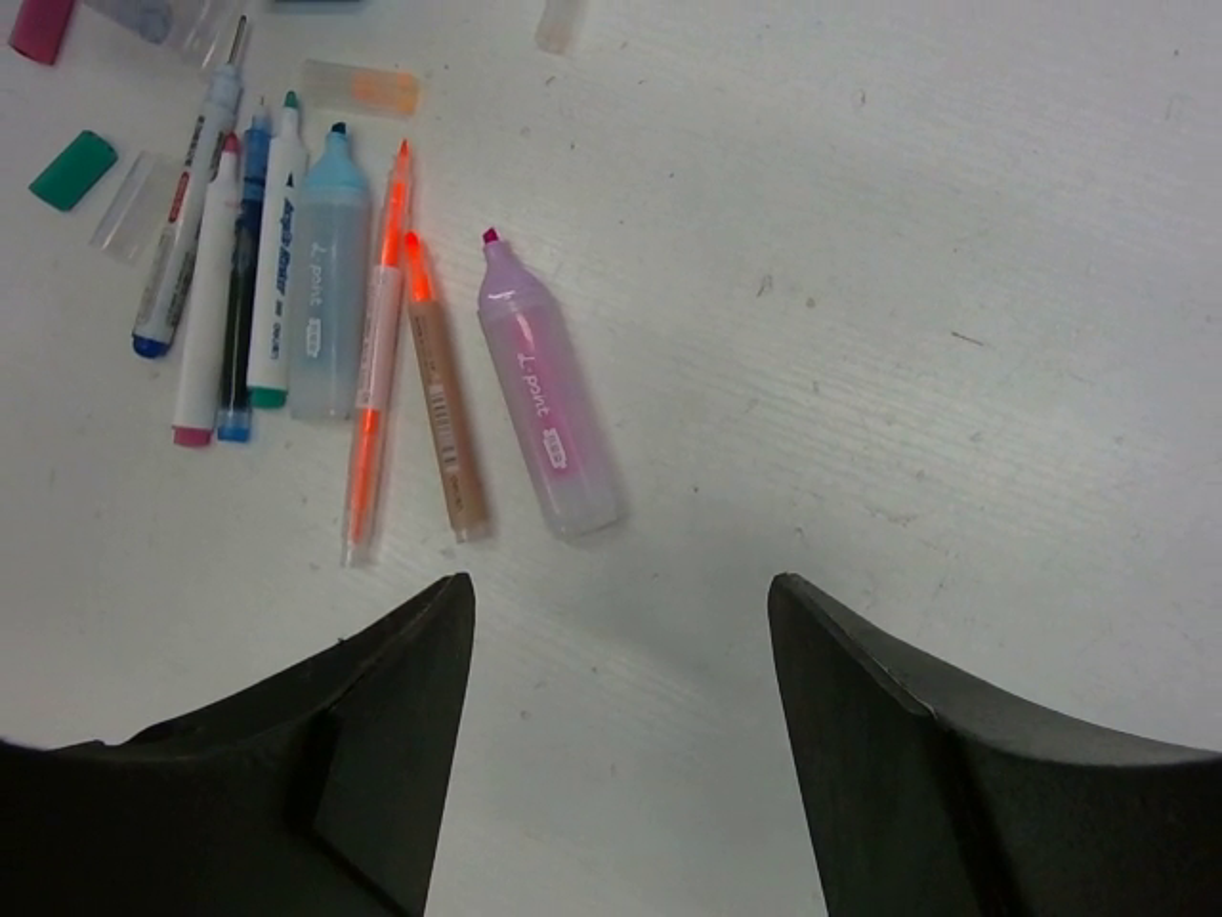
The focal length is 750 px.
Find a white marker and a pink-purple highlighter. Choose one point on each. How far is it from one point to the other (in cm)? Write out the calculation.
White marker: at (287, 161), depth ≈ 25.9 cm
Pink-purple highlighter: at (548, 405), depth ≈ 23.6 cm
Offset in the image plane ≈ 12.8 cm
Depth offset = 25.9 − 23.6 = 2.3 cm
Distance = √(offset in the image plane² + depth offset²) = √(12.8² + 2.3²) = 13.0 cm
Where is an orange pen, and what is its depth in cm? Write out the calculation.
Pixel: (384, 304)
Edges: (355, 563), (402, 144)
Size in pixels = √((402 − 355)² + (563 − 144)²) = 422 px
True size ≈ 14.4 cm
Depth = focal length × true size ÷ size in pixels = 750 × 14.4 ÷ 422 = 25.6 cm
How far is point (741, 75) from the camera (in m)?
0.239
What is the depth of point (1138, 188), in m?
0.219
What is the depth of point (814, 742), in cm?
11.5
